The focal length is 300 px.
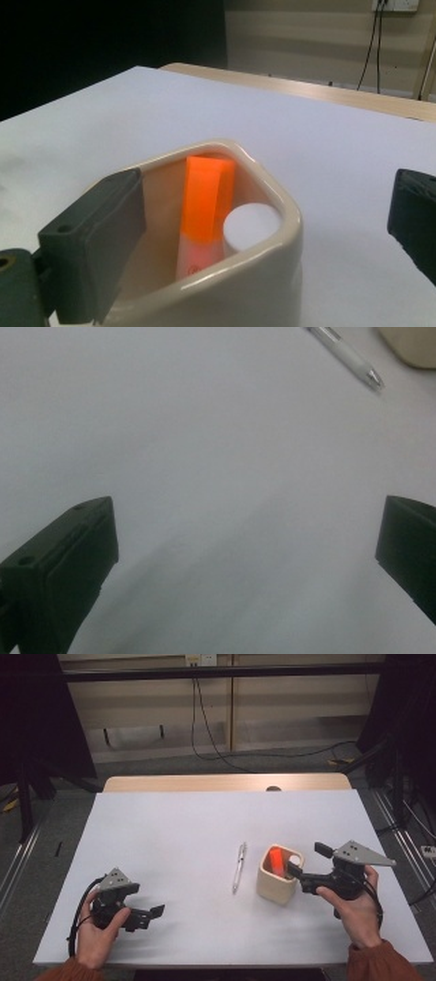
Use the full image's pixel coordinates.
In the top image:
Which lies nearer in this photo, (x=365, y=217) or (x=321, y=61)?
(x=365, y=217)

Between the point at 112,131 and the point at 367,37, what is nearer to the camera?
the point at 112,131

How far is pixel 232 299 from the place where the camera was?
101mm

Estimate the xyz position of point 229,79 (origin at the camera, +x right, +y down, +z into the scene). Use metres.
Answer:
(0.024, -0.166, 0.586)

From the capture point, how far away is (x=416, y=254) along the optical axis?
0.264 feet

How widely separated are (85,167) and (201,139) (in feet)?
0.456

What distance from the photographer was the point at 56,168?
1.195ft

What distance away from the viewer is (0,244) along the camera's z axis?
273 mm

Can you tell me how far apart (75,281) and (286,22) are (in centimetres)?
166.7

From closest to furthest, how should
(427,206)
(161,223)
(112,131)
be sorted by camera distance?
(427,206) → (161,223) → (112,131)

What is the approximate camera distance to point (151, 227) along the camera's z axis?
6.60 inches

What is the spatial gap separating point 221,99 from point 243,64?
1.456 meters

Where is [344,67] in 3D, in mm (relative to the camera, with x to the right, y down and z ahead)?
(633, -482, 1440)

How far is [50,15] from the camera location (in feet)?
2.837

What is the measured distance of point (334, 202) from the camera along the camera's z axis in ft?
0.832

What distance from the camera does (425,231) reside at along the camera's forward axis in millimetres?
76

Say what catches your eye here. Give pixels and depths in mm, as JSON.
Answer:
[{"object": "marker", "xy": [203, 205], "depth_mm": 142}]

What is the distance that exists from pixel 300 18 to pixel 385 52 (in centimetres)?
44.5
